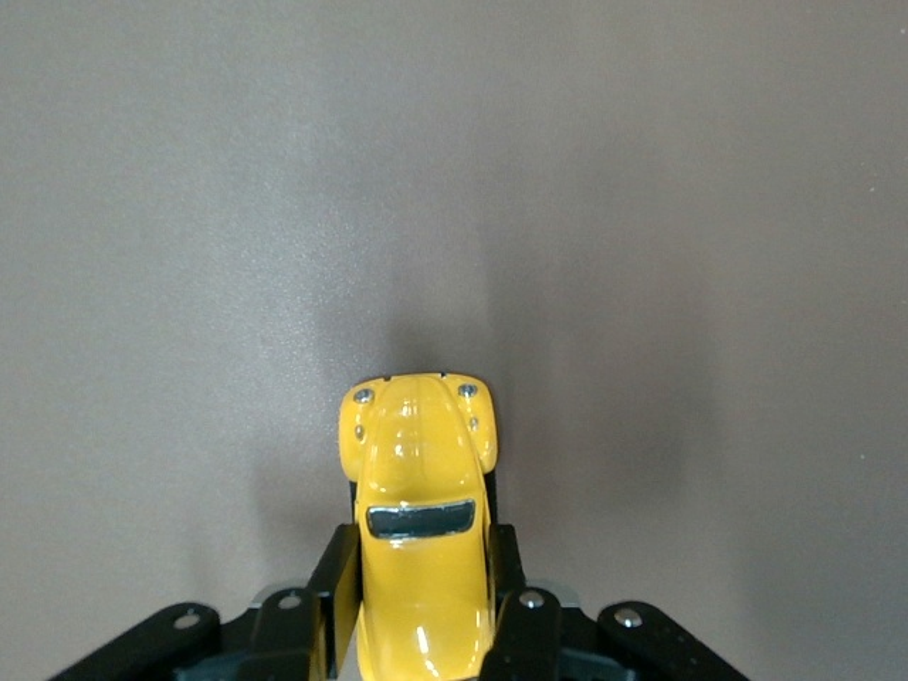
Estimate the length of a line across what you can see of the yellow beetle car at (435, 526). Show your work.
Actual span ≈ 3.5 cm
Edge pixels: (360, 530), (488, 524)
Span in pixels = √((488 − 360)² + (530 − 524)²) = 128 px
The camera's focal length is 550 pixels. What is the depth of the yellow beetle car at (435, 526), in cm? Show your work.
Depth = focal length × actual span ÷ span in pixels = 550 × 3.5 ÷ 128 = 15.0 cm
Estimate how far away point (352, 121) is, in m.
0.177
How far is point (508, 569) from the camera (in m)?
0.133
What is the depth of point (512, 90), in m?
0.181
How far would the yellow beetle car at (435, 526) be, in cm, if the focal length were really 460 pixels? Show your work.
Depth = focal length × actual span ÷ span in pixels = 460 × 3.5 ÷ 128 = 12.6 cm
